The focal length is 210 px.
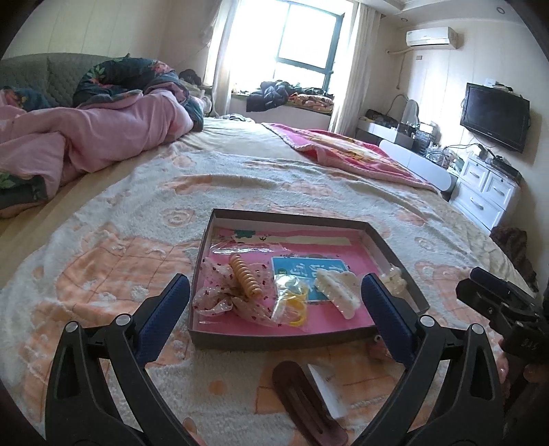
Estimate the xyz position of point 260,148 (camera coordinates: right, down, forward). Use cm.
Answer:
(-5.7, -30.1, 86.6)

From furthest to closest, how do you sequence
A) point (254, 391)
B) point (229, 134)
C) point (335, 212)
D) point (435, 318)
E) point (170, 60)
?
point (170, 60)
point (229, 134)
point (335, 212)
point (435, 318)
point (254, 391)

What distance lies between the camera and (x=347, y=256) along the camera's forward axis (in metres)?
0.351

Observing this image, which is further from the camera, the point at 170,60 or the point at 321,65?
the point at 321,65

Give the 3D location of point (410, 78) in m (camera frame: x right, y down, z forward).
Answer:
(1.873, -1.926, 1.955)

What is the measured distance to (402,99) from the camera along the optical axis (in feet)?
7.298

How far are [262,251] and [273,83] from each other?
2841mm

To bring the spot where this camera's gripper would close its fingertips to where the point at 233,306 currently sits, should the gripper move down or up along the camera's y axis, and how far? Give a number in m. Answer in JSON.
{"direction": "down", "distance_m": 0.058}

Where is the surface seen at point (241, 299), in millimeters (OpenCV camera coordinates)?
(-34, 86, 214)

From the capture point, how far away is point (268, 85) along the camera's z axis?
243.4cm

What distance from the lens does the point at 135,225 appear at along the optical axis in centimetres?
32.1

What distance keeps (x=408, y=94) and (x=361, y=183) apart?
8.595 feet

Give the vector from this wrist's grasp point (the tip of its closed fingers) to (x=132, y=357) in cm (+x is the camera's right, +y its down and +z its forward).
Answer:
(-4.4, 0.8, -8.6)

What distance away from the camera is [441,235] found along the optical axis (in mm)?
463

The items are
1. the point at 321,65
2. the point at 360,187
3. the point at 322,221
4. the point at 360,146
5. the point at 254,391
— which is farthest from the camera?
the point at 321,65

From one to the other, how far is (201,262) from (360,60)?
3.121 m

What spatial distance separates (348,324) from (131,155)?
0.740m

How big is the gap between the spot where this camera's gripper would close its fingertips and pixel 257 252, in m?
0.192

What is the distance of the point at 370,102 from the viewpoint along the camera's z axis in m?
2.512

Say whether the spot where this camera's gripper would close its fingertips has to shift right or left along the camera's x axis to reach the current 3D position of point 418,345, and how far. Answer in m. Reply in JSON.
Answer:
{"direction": "right", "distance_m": 0.053}

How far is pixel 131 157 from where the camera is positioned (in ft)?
1.891

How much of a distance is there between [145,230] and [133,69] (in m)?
1.048

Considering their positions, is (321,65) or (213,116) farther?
(321,65)

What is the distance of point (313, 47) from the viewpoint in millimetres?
2523

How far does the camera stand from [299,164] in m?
0.715

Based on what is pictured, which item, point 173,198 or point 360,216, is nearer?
point 173,198

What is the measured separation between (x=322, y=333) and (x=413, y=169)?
6.913 feet
